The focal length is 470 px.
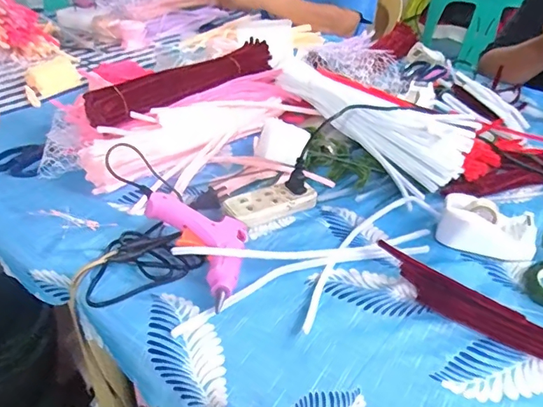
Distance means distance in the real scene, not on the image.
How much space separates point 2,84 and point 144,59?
0.273 metres

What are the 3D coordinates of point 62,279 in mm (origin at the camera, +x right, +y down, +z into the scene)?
(-209, 76, 472)

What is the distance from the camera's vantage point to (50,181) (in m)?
0.599

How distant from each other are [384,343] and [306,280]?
9.8 centimetres

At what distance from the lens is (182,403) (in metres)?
0.367

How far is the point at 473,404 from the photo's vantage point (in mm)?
373

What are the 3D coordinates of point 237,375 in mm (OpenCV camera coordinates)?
(-28, 138, 380)

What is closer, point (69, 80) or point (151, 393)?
point (151, 393)

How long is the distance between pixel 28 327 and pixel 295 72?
58.8cm

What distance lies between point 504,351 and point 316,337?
16.5cm

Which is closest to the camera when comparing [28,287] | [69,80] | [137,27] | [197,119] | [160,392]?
[160,392]

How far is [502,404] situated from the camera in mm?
374

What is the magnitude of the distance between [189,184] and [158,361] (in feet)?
0.815

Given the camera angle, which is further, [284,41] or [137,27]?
[137,27]

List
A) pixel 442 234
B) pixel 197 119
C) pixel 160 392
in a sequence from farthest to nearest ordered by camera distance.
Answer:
pixel 197 119 → pixel 442 234 → pixel 160 392

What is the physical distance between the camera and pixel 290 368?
390 millimetres

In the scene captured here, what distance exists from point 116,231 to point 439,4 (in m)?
1.697

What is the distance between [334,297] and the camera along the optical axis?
45.5 centimetres

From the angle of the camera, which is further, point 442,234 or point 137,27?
point 137,27

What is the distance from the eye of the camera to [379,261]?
1.649 feet

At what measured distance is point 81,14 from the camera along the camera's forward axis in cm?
105.4

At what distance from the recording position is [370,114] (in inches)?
25.05

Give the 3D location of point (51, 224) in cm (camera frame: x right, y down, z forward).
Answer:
(-24.1, 2.3, 51.9)
